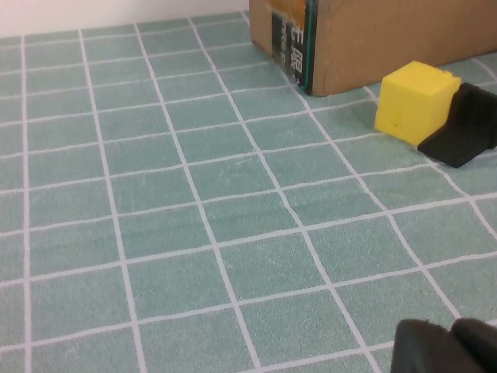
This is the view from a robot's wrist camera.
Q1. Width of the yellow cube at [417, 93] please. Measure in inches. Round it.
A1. Approx. 2 inches

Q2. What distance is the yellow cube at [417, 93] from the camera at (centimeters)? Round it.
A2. Approx. 38 centimeters

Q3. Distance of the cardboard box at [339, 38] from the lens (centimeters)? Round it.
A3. Approx. 43 centimeters

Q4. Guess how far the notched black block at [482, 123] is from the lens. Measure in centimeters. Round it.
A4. Approx. 38 centimeters

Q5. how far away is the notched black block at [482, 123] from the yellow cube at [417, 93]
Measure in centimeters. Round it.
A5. Approx. 4 centimeters

